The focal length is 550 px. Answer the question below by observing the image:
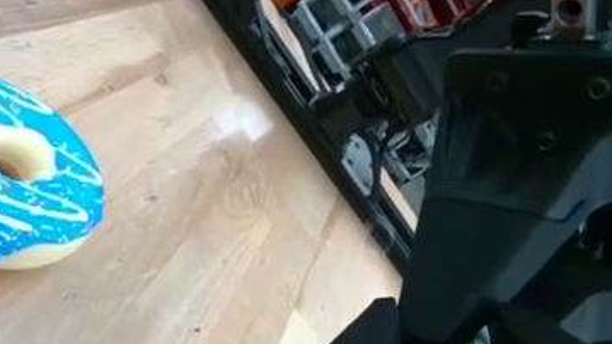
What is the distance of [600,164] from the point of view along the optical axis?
0.358ft

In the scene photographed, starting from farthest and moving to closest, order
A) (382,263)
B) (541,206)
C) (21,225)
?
1. (382,263)
2. (21,225)
3. (541,206)

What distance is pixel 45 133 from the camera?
26.1 cm

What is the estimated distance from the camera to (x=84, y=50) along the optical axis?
1.199ft

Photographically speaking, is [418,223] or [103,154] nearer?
[418,223]

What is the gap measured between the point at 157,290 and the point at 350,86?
1.045 ft

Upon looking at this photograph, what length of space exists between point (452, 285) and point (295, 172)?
428 mm

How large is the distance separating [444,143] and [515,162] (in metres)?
0.017

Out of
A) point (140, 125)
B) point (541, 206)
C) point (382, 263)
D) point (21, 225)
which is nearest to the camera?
point (541, 206)

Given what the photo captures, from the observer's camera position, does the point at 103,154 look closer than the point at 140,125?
Yes

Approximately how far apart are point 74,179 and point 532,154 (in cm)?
20.5

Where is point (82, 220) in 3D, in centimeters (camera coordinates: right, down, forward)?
(-9.3, 2.1, 25.0)

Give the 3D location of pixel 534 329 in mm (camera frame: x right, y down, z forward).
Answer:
(37, 25, 83)

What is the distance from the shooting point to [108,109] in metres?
0.353

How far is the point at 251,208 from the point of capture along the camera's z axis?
16.73 inches

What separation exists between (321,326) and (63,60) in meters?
0.242

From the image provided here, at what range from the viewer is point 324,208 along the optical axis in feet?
1.743

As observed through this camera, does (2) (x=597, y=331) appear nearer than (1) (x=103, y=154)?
Yes

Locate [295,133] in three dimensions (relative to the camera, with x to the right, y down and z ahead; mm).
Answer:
(-8, -37, 567)

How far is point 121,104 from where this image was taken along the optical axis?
367mm

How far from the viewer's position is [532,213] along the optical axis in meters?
0.101

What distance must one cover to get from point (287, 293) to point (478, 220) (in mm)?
311

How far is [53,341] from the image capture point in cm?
24.1
